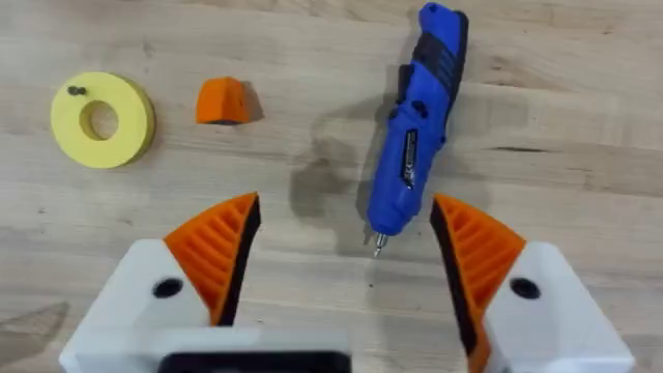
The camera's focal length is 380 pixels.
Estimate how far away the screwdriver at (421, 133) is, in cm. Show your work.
True span ≈ 5.3 cm
Opposite edges: (388, 125), (445, 140)
Span in pixels = sqrt((445 - 388)^2 + (140 - 125)^2) = 59 px
Distance from the camera = focal length * true span / span in pixels = 380 * 5.3 / 59 = 34.1 cm
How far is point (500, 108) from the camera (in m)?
0.36
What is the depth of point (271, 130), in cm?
36.4
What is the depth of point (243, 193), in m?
0.37
